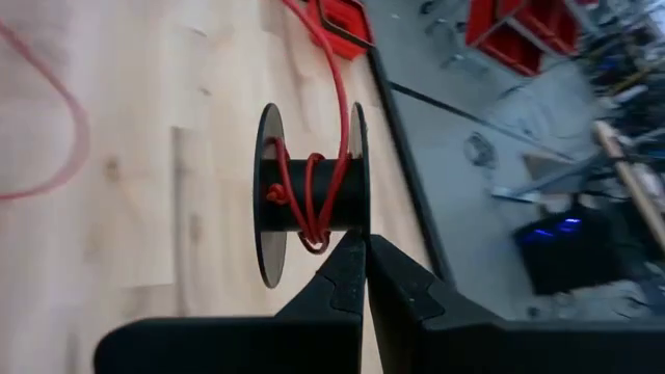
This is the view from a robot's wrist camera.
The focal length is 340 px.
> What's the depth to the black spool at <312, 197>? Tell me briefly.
12.3 cm.
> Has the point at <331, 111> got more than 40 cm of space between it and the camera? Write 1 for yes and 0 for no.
1
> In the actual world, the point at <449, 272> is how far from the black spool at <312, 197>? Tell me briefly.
approx 44.4 cm
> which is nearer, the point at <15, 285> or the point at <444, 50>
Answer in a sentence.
The nearer one is the point at <15, 285>.
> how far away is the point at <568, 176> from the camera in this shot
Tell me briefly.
Around 236.6 cm.
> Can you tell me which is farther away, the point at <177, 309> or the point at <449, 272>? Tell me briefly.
The point at <449, 272>, by depth.
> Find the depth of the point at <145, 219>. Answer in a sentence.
I'd estimate 30.4 cm.
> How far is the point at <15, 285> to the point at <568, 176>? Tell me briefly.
Close to 285.1 cm.
